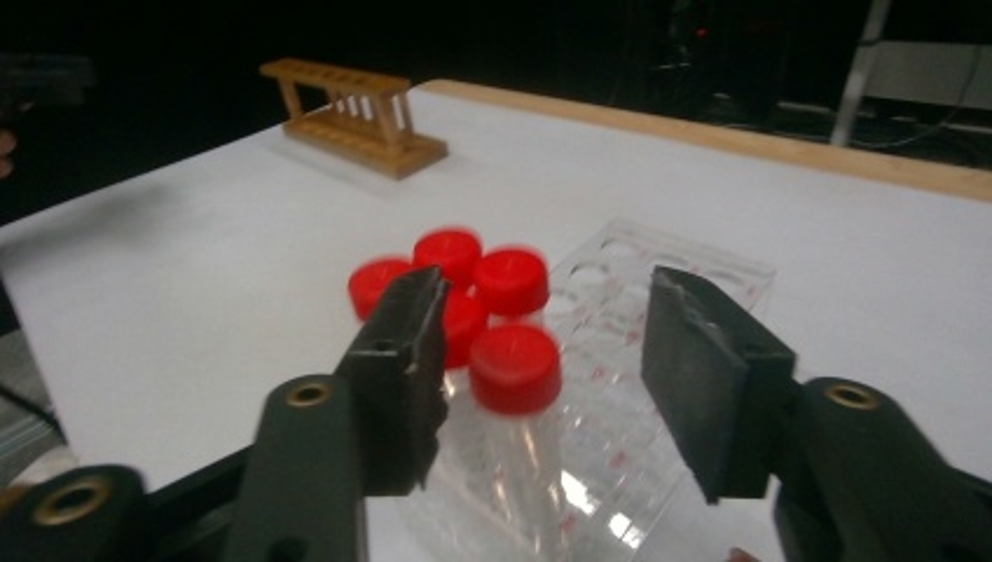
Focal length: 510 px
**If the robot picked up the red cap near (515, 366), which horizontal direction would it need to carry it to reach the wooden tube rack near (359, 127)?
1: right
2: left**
2

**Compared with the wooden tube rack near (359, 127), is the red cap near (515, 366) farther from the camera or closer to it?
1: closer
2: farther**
1

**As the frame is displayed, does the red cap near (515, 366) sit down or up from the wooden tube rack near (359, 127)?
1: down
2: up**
1

